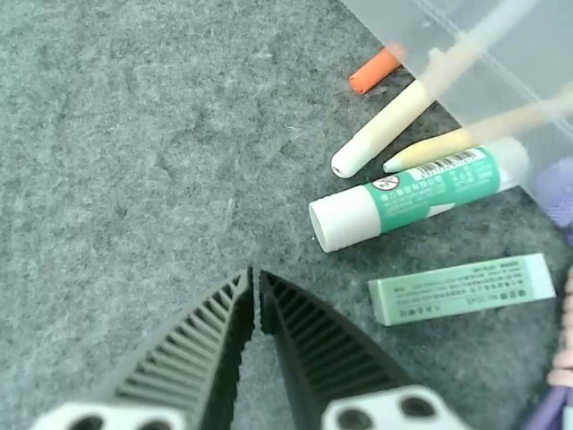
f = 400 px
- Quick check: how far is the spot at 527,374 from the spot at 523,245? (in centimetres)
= 4.7
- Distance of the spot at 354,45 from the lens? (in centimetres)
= 18.2
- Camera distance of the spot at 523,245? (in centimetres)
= 15.7
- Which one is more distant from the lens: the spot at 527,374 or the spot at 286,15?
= spot at 286,15
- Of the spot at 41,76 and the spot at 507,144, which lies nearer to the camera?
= spot at 507,144
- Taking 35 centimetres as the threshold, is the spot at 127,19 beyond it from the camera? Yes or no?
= no
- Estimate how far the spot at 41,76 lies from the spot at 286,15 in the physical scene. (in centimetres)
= 11.3
